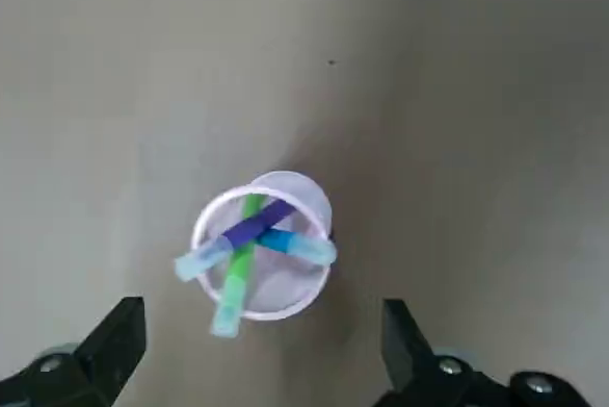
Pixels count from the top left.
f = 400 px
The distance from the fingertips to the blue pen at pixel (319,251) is 9.6 cm.
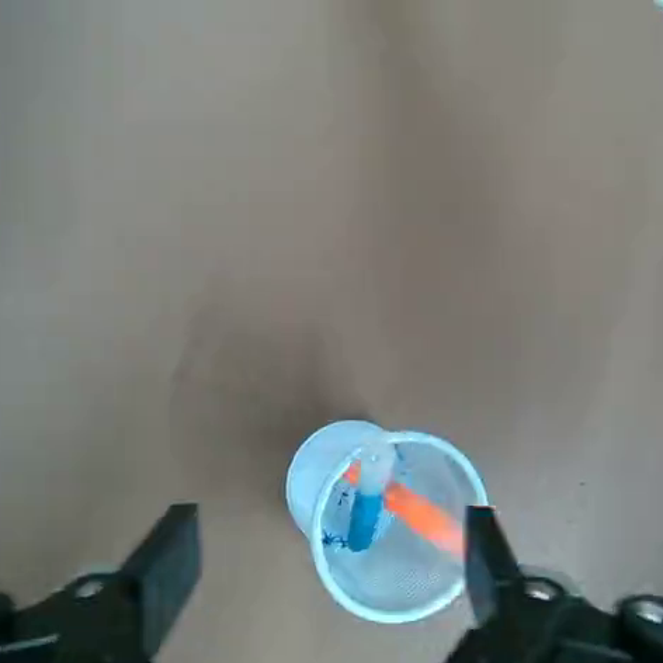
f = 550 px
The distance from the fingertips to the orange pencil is 15.0 cm.
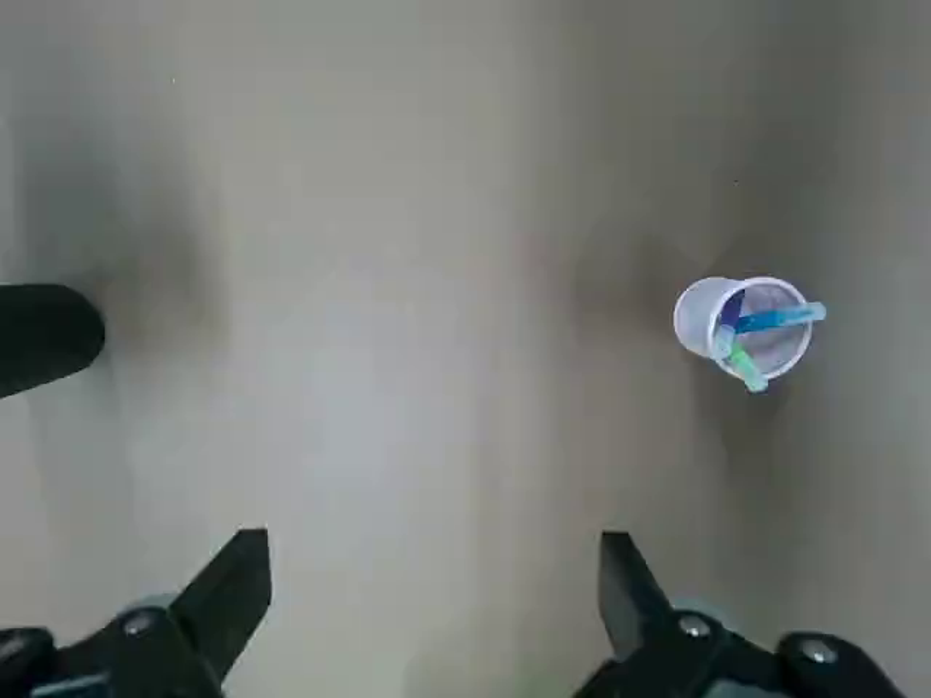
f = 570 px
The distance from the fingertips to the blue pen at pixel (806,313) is 44.9 cm.
